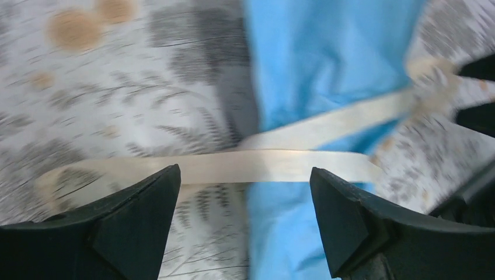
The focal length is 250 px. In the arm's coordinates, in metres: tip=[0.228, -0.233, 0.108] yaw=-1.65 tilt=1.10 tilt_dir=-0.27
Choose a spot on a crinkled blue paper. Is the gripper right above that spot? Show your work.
Crinkled blue paper: at (328, 46)
Where the gripper would land: (219, 179)
Error right in the image ≈ 0.074 m
Error up in the image ≈ 0.104 m
Image right, in the arm's axes = (cos(yaw), sin(yaw)) = (cos(-1.65), sin(-1.65)) = (-0.079, -0.997)
Image up, in the arm's axes = (-sin(yaw), cos(yaw)) = (0.997, -0.079)
Move = error right × image right + error up × image up = 0.074 × (-0.079, -0.997) + 0.104 × (0.997, -0.079) = (0.098, -0.082) m
New position = tip + move = (0.228, -0.233) + (0.098, -0.082) = (0.326, -0.315) m
Distance to move = √(0.098² + (-0.082)²) = 0.128 m
Lined up (within 0.02 m)? 0.128 ≥ 0.02, so no
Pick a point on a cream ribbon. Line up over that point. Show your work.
Cream ribbon: at (274, 157)
Where the gripper would land: (219, 179)
Error right in the image ≈ 0.037 m
Error up in the image ≈ 0.017 m
Image right, in the arm's axes = (cos(yaw), sin(yaw)) = (cos(-1.65), sin(-1.65)) = (-0.079, -0.997)
Image up, in the arm's axes = (-sin(yaw), cos(yaw)) = (0.997, -0.079)
Move = error right × image right + error up × image up = 0.037 × (-0.079, -0.997) + 0.017 × (0.997, -0.079) = (0.014, -0.038) m
New position = tip + move = (0.228, -0.233) + (0.014, -0.038) = (0.242, -0.271) m
Distance to move = √(0.014² + (-0.038)²) = 0.040 m
Lined up before the move (within 0.02 m)? 0.040 ≥ 0.02, so no
